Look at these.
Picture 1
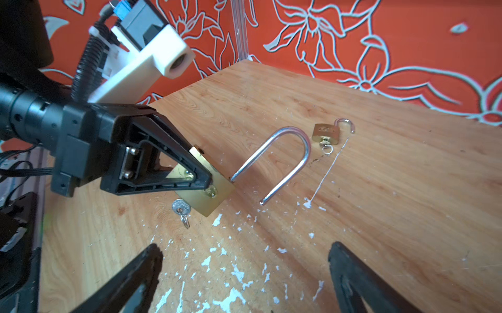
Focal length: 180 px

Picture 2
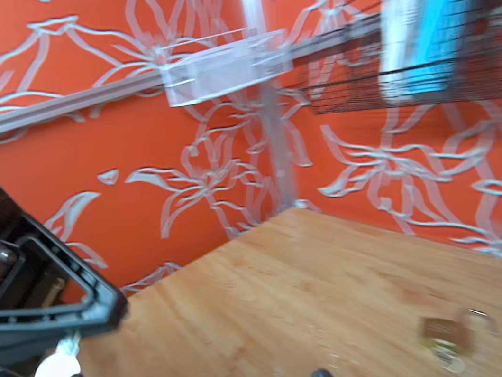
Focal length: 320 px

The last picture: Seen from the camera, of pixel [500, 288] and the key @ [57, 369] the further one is pixel [500, 288].
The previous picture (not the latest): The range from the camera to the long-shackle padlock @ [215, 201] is 17.9 centimetres.
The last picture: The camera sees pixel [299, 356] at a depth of 46.6 centimetres.
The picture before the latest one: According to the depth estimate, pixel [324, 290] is 19.7 centimetres from the camera.
